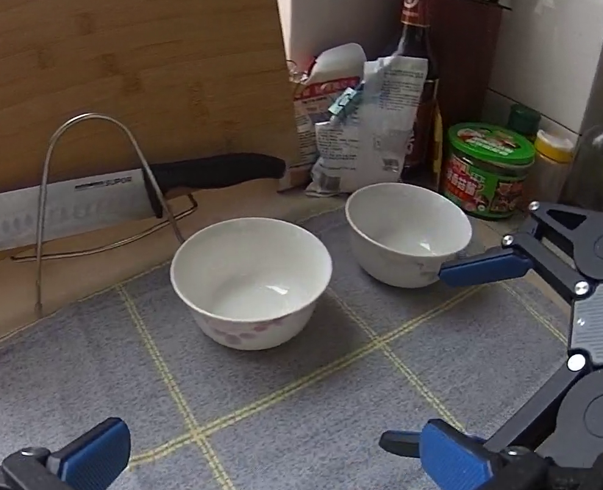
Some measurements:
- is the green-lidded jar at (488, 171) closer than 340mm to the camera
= no
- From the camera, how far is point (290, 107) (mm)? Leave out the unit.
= 433
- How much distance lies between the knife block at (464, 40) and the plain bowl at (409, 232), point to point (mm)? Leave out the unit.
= 260
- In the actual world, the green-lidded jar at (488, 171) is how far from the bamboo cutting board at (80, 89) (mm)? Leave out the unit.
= 401
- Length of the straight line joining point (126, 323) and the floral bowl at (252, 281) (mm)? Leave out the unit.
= 106
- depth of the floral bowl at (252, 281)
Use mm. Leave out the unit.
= 369
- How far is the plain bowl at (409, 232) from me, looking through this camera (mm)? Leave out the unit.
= 429
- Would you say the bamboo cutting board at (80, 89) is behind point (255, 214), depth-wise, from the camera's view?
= no
